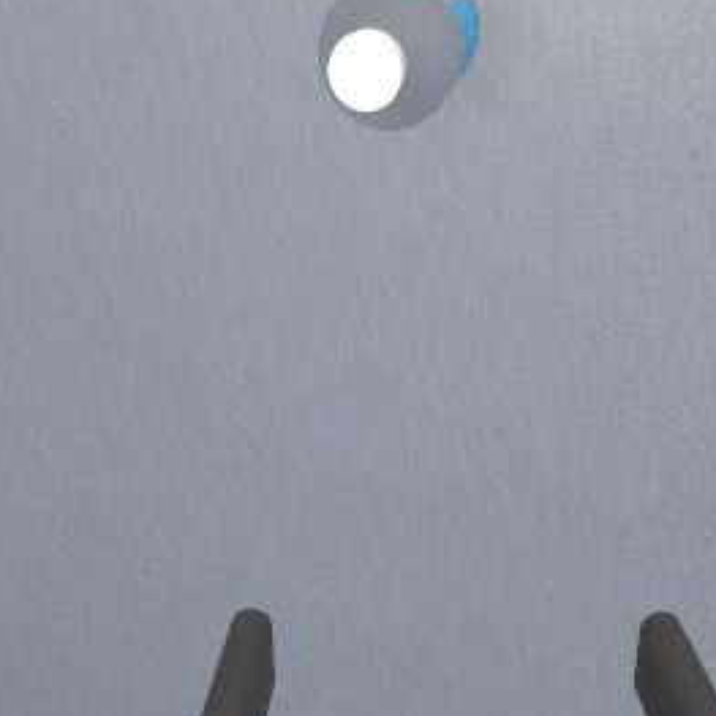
1. What left/right and up/down correction puts the bottle dead ahead of the jaws, in cm?
left by 0.4; up by 11.4
2. The bottle — depth, in cm? Just the number.
42.1
